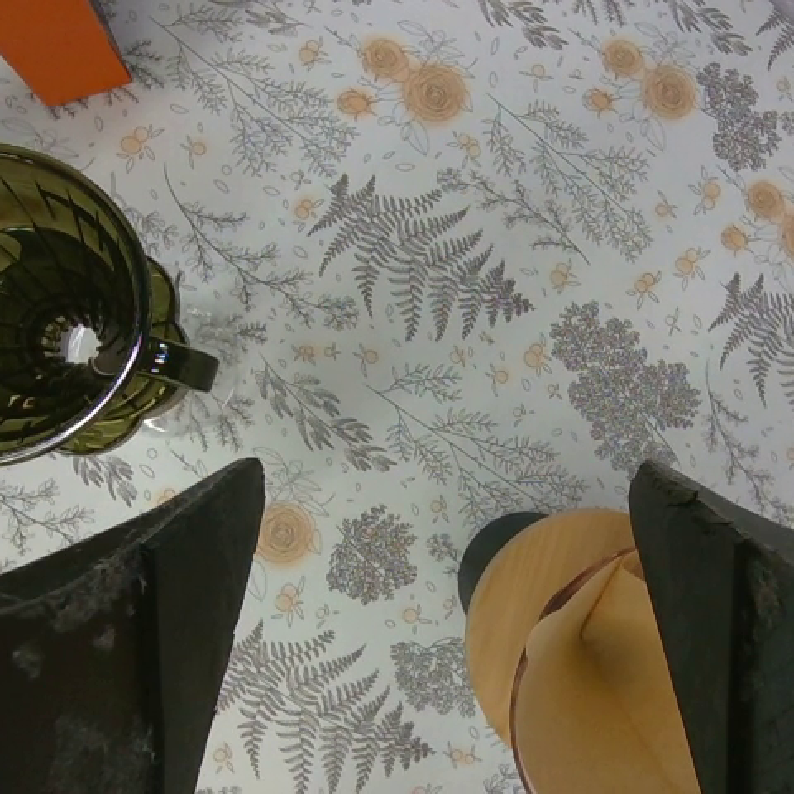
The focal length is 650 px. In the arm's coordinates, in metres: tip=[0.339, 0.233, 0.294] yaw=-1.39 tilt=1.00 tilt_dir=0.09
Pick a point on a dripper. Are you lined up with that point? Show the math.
Dripper: at (27, 323)
Where the gripper would land if lowered vertically: (390, 471)
Offset right in the image ~ -0.157 m
Offset up in the image ~ 0.063 m
Image right, in the arm's axes = (cos(yaw), sin(yaw)) = (cos(-1.39), sin(-1.39)) = (0.180, -0.984)
Image up, in the arm's axes = (-sin(yaw), cos(yaw)) = (0.984, 0.180)
Move = offset right * image right + offset up * image up = -0.157 * (0.180, -0.984) + 0.063 * (0.984, 0.180) = (0.034, 0.166) m
Target = tip + move = (0.339, 0.233) + (0.034, 0.166) = (0.373, 0.399) m
Length of the move = sqrt(0.034**2 + 0.166**2) = 0.169 m
Lined up (within 0.02 m)? 0.169 >= 0.02, so no
